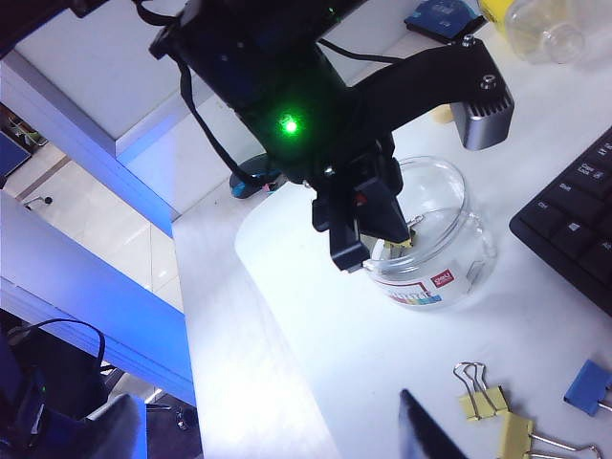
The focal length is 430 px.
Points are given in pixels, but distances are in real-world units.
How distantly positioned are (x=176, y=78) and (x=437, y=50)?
52.9cm

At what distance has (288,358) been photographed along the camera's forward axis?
45.0cm

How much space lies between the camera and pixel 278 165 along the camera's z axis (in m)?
0.254

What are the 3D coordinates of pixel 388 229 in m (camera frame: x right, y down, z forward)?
(0.053, 0.001, 0.297)

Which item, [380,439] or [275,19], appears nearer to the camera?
[275,19]

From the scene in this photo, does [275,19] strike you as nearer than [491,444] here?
Yes

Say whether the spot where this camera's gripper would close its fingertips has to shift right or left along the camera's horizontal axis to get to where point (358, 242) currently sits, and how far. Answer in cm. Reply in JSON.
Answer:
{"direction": "right", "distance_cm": 3.1}

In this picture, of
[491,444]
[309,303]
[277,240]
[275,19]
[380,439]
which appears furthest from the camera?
[277,240]

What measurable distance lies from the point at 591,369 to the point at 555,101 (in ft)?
0.808

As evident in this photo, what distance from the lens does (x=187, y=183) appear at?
741 millimetres

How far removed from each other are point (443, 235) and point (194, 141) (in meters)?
0.523

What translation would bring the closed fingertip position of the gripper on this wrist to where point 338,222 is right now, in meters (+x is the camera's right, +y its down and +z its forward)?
(0.023, -0.040, 0.126)

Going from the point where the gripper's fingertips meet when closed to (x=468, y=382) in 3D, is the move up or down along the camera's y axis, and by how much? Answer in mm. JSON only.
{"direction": "down", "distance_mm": 63}

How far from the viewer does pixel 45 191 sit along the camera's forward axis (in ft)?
13.793

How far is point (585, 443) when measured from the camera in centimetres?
23.0

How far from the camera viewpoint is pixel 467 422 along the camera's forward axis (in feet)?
0.882

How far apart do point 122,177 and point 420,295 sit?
0.560m

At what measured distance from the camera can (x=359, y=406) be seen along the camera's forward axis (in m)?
0.315

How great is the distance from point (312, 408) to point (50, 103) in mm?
538

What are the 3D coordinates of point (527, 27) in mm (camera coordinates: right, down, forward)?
(199, -185, 403)

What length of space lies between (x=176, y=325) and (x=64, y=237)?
28.4 centimetres

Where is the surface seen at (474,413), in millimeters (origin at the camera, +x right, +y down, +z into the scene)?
(100, 113, 267)

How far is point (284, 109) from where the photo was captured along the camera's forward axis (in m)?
0.224

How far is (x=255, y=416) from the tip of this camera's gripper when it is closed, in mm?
368

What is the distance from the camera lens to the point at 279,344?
1.532 ft

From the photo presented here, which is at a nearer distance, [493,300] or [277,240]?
[493,300]

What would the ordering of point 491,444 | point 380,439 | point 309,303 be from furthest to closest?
point 309,303 > point 380,439 > point 491,444
